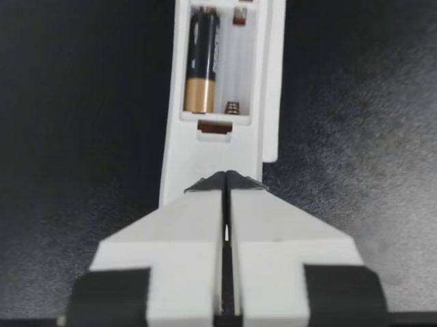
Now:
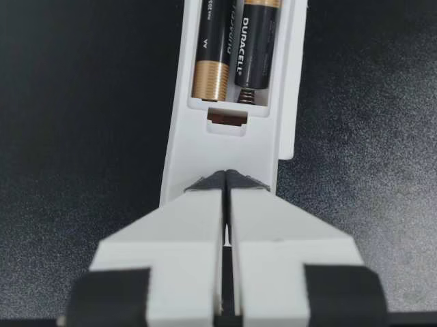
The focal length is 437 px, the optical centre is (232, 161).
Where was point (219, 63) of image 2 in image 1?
[206, 80]
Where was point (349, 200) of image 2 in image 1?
[329, 196]
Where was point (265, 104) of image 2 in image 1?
[248, 114]
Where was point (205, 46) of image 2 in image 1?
[193, 66]
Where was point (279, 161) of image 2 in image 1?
[264, 163]
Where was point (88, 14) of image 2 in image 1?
[91, 41]
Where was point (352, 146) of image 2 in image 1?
[330, 148]
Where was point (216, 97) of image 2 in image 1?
[204, 110]
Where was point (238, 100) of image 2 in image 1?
[225, 111]
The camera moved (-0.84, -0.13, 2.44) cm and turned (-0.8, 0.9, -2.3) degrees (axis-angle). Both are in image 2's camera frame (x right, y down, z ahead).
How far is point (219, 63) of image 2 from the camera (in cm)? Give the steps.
Match in image 1: (206, 80)
Lens distortion: small
With the camera's turn undone = (206, 80) rotated by (0.8, -0.9, 2.3) degrees = (202, 72)
Disparity in x = 202 - 219 = -17 px
Pixels from centre = 202 - 232 = -30 px
Depth = (focal length * move right - pixels from centre * move ahead) / disparity = (437 * (-0.84) - (-30) * 2.44) / (-17) = (-367.08 - (-73.2)) / (-17) = -293.88 / (-17) = 17.3 cm
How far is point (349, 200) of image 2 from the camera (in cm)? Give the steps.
Match in image 1: (329, 196)
Lens distortion: small
With the camera's turn undone = (329, 196) rotated by (0.8, -0.9, 2.3) degrees = (320, 193)
Disparity in x = 320 - 349 = -29 px
Pixels from centre = 320 - 232 = 88 px
Depth = (focal length * move right - pixels from centre * move ahead) / disparity = (437 * (-0.84) - 88 * 2.44) / (-29) = (-367.08 - 214.72) / (-29) = -581.8 / (-29) = 20.1 cm
